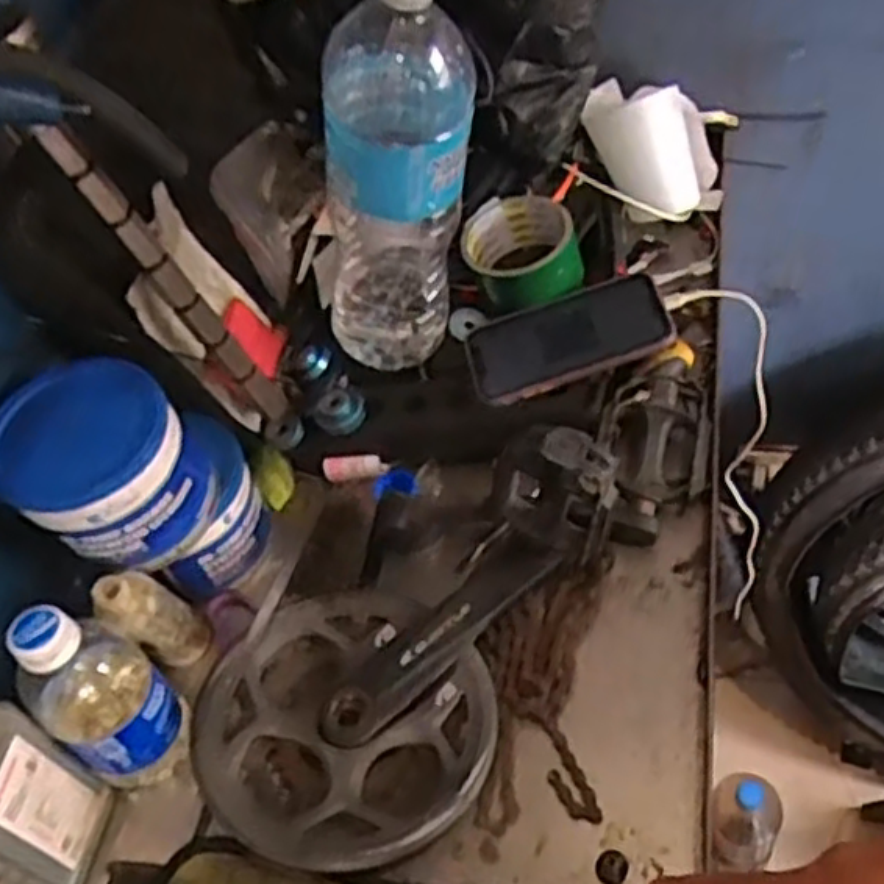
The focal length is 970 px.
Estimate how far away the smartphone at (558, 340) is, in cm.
72.0
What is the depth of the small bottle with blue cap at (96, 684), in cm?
56.7
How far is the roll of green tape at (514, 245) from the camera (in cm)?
75.7
